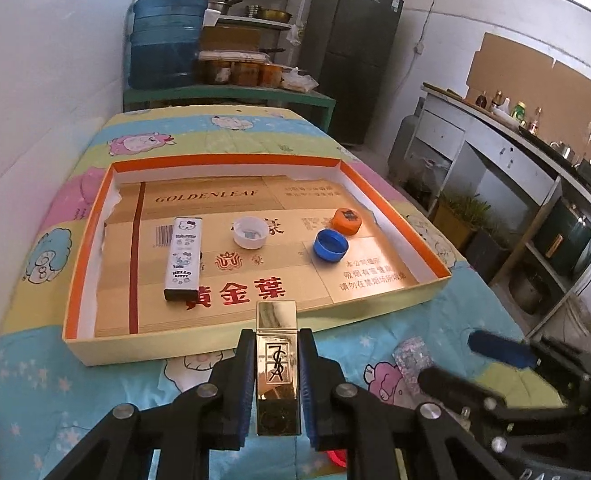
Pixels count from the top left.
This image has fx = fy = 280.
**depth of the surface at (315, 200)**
~32 cm.

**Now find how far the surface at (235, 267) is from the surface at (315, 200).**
~15 cm.

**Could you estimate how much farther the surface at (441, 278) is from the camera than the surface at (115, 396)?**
~10 cm.

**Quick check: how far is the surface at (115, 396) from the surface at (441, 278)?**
~26 cm.

